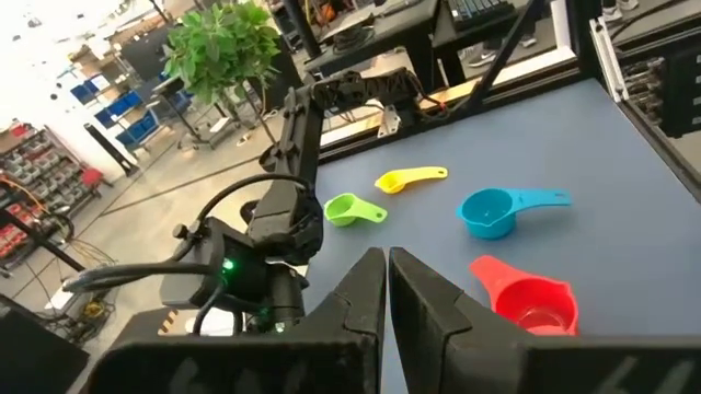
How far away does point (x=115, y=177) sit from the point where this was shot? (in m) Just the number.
5.231
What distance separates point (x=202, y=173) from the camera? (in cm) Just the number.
437.7
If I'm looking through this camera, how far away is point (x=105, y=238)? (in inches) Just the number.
164.0
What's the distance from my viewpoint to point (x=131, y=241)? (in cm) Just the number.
372.1
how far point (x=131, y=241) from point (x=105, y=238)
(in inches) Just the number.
29.2
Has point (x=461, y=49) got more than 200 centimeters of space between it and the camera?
No.
